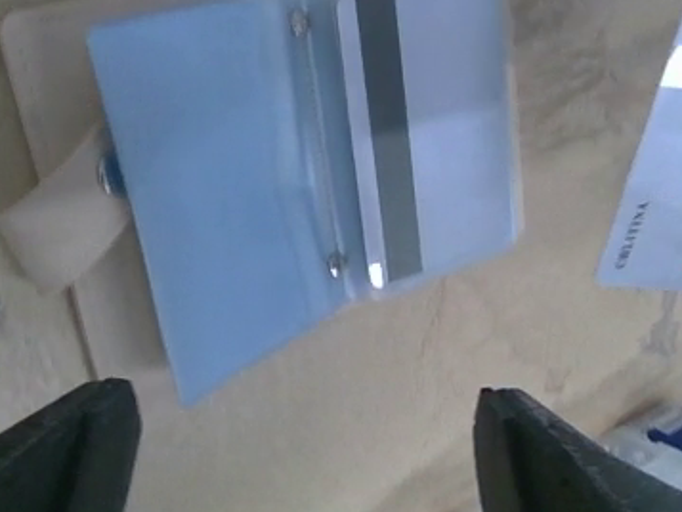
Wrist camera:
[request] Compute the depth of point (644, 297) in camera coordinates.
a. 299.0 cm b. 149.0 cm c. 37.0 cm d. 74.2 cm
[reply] c.
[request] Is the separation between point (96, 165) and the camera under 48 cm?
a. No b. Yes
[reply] b.
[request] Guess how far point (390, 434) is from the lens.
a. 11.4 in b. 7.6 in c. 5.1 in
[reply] a.
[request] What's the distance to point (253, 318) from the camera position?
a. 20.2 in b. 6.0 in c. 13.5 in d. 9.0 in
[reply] d.
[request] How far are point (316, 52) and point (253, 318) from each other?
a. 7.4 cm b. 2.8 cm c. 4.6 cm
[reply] a.
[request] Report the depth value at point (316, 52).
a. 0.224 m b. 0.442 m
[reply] a.
